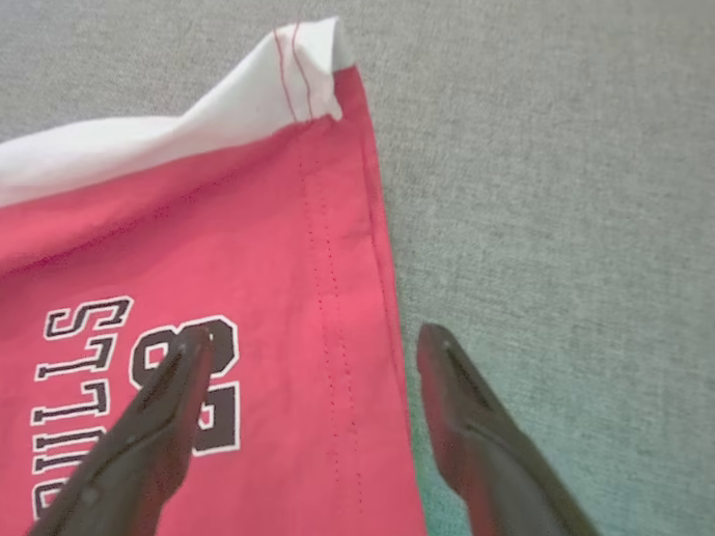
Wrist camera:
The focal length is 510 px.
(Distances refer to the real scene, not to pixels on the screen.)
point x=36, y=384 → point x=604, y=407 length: 0.149 m
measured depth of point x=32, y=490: 0.117 m
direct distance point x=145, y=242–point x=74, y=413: 0.050 m
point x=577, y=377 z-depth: 0.136 m
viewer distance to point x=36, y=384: 0.129 m
